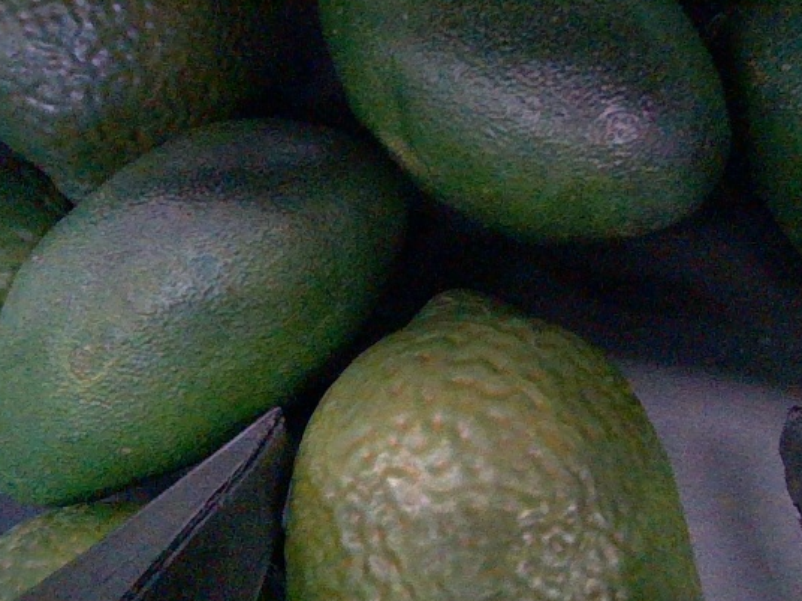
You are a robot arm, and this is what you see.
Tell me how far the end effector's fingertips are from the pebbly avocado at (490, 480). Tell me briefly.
The fingertips are 3 cm from the pebbly avocado at (490, 480).
